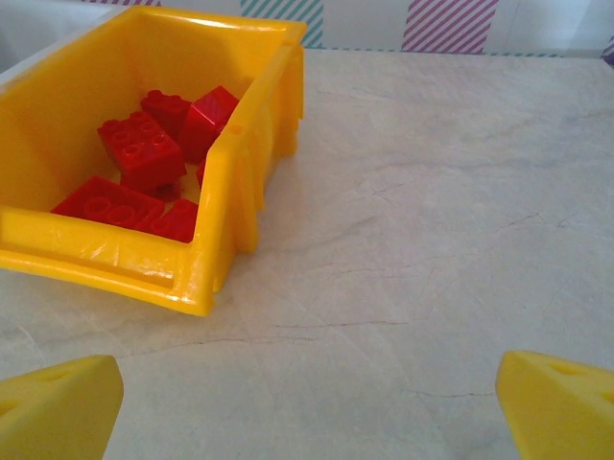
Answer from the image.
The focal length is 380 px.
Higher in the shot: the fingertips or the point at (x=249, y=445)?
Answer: the fingertips
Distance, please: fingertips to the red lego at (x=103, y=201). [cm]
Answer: approx. 16.1 centimeters
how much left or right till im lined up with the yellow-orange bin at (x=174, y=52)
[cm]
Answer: left 9.0 centimeters
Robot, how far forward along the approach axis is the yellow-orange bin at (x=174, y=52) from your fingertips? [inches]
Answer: approx. 8.4 inches
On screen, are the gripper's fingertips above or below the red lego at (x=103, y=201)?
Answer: below
